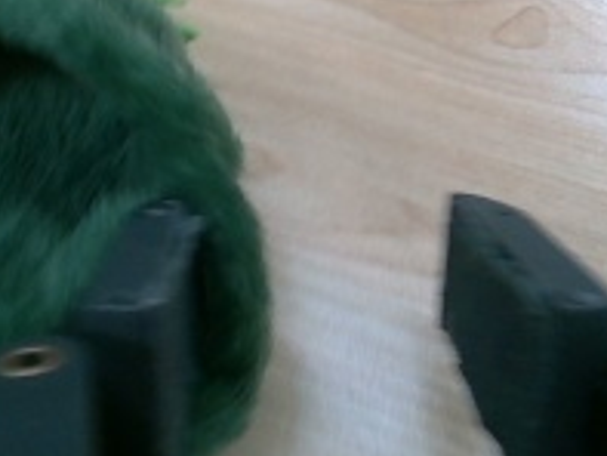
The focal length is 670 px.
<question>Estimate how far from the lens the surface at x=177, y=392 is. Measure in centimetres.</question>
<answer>approximately 8.2 centimetres</answer>
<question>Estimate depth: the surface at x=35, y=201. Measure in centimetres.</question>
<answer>approximately 12.2 centimetres</answer>
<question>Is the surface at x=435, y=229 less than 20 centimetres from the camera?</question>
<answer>yes</answer>
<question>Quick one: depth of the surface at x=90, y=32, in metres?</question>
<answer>approximately 0.106 metres</answer>
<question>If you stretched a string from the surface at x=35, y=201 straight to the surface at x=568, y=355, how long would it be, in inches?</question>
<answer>approximately 3.7 inches</answer>
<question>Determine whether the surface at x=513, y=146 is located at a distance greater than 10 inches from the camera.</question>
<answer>no</answer>
